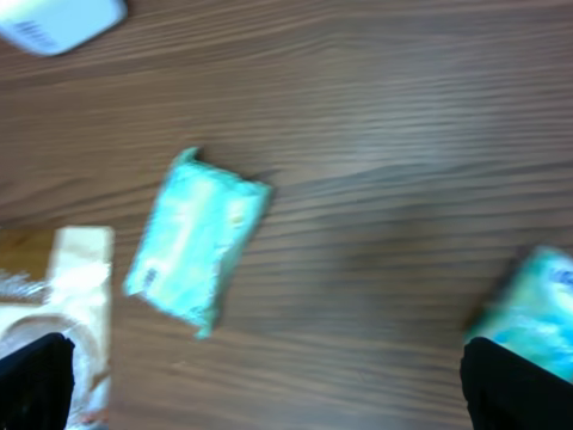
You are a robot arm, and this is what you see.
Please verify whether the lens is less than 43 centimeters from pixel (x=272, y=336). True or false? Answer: true
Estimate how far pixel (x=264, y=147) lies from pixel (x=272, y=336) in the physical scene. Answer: That's roughly 139 millimeters.
